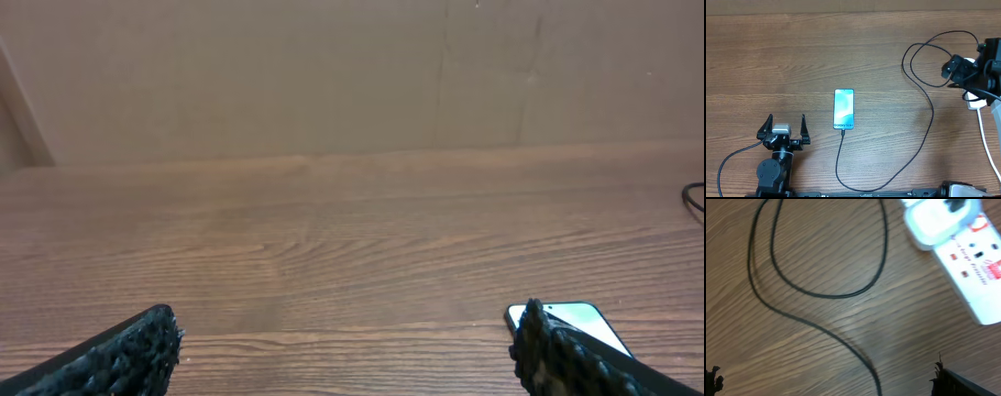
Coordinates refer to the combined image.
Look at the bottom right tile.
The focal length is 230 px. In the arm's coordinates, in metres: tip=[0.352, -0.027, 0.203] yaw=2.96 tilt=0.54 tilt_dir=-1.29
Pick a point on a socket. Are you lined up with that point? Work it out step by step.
Socket: at (986, 264)
Where the gripper would land: (868, 330)
Offset right in the image ≈ 0.128 m
Offset up in the image ≈ 0.077 m
Image right, in the arm's axes = (cos(yaw), sin(yaw)) = (cos(2.96), sin(2.96)) = (-0.984, 0.181)
Image up, in the arm's axes = (-sin(yaw), cos(yaw)) = (-0.181, -0.984)
Move = offset right × image right + offset up × image up = 0.128 × (-0.984, 0.181) + 0.077 × (-0.181, -0.984) = (-0.140, -0.053) m
New position = tip + move = (0.352, -0.027) + (-0.140, -0.053) = (0.212, -0.080) m
Distance to move = √((-0.140)² + (-0.053)²) = 0.150 m
Lined up (within 0.02 m)? 0.150 ≥ 0.02, so no
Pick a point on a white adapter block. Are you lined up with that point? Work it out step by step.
White adapter block: at (940, 214)
Where the gripper would land: (868, 330)
Offset right in the image ≈ 0.077 m
Offset up in the image ≈ 0.124 m
Image right, in the arm's axes = (cos(yaw), sin(yaw)) = (cos(2.96), sin(2.96)) = (-0.984, 0.181)
Image up, in the arm's axes = (-sin(yaw), cos(yaw)) = (-0.181, -0.984)
Move = offset right × image right + offset up × image up = 0.077 × (-0.984, 0.181) + 0.124 × (-0.181, -0.984) = (-0.098, -0.108) m
New position = tip + move = (0.352, -0.027) + (-0.098, -0.108) = (0.254, -0.135) m
Distance to move = √((-0.098)² + (-0.108)²) = 0.146 m
Lined up (within 0.02 m)? 0.146 ≥ 0.02, so no
